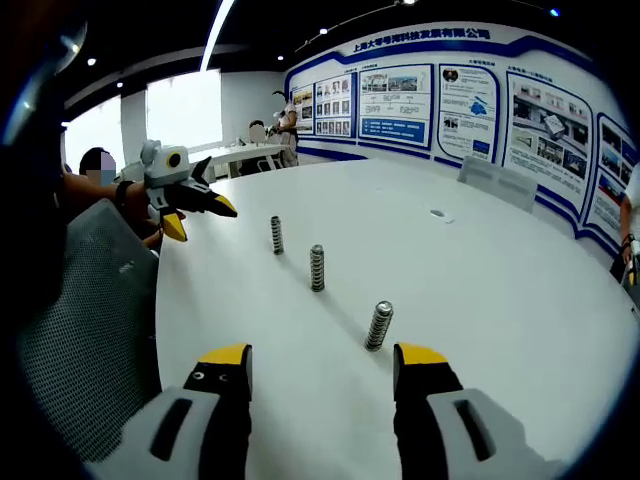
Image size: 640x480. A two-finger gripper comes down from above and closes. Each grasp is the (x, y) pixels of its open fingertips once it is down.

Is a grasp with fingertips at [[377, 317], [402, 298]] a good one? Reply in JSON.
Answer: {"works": false, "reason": "finger_hits_object"}

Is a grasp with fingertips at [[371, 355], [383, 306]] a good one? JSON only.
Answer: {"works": true}

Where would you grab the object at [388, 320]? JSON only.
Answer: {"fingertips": [[360, 309], [397, 351]]}

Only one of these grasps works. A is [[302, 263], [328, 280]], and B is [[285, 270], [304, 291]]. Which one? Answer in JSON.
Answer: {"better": "A", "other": "misses"}

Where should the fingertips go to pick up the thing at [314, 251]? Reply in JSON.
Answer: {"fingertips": [[307, 276], [328, 265]]}

